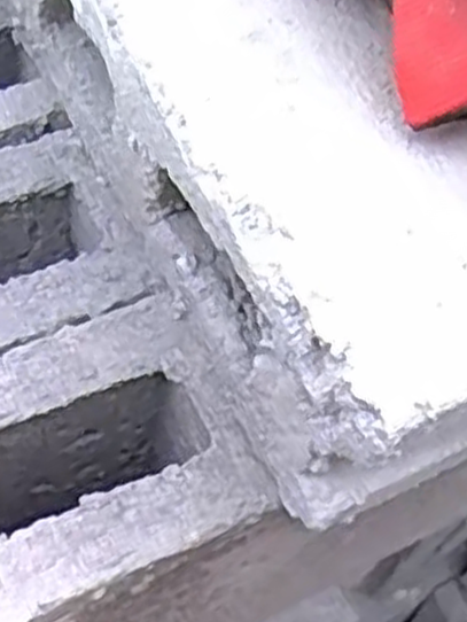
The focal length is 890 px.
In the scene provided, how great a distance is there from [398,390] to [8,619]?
0.477 feet

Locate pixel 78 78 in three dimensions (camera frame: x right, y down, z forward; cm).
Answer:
(-6.5, -9.8, 36.9)

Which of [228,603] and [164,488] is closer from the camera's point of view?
[164,488]

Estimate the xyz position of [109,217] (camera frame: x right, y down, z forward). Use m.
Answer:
(-0.053, -0.040, 0.373)

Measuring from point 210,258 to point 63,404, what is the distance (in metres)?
0.076

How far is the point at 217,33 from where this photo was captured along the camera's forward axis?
291 millimetres

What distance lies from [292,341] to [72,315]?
122 mm

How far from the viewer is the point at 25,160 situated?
380mm

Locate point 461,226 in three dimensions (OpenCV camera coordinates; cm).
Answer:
(6.5, -2.4, 26.4)

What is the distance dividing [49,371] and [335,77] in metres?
0.145

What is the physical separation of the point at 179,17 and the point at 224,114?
0.043 metres

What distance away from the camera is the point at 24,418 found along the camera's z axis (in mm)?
318

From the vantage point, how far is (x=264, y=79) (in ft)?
0.931

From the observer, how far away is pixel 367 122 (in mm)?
281

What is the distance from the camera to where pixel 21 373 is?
1.064 feet

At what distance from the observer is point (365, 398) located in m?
0.232

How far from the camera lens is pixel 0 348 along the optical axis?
0.331 metres

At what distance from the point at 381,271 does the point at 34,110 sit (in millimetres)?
208

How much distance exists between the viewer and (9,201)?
372 millimetres
